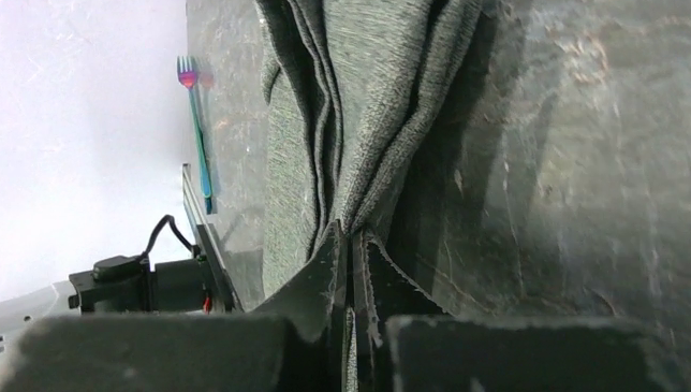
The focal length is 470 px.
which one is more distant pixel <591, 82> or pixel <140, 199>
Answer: Pixel <140, 199>
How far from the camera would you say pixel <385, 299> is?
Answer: 0.085 metres
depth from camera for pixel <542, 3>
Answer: 0.106 metres
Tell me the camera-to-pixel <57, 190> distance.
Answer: 0.754 metres
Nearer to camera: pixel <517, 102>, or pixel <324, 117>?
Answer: Pixel <517, 102>
